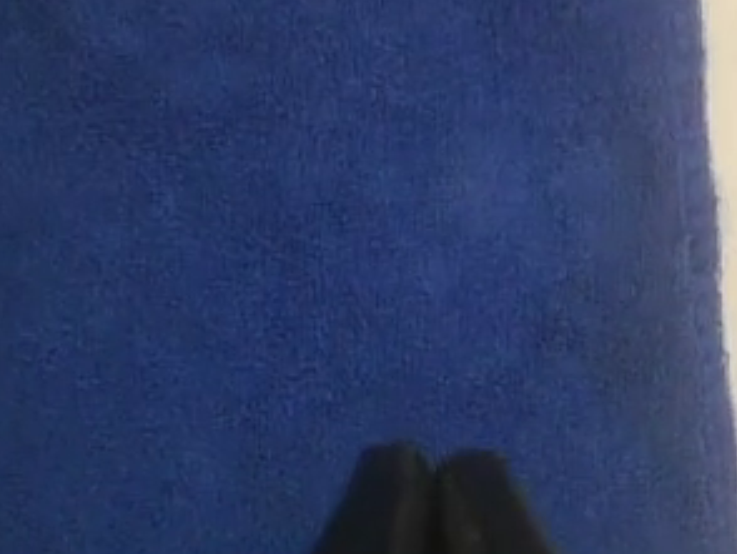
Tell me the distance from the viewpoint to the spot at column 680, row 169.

The camera is separated from the spot at column 680, row 169 by 7.6 inches.

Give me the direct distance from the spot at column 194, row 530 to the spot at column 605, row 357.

As the crow flies, the spot at column 194, row 530 to the spot at column 605, row 357 is 2.8 inches.

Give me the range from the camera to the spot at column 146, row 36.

The estimated depth of the spot at column 146, row 36 from the camera is 7.7 inches.

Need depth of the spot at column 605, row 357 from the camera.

Seen from the camera, the spot at column 605, row 357 lies at a depth of 7.7 inches.

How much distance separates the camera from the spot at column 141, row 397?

From the viewpoint of this photo, the spot at column 141, row 397 is 7.9 inches away.

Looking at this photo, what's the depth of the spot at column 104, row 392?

From the lens, the spot at column 104, row 392 is about 7.9 inches away.

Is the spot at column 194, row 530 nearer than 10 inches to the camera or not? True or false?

true

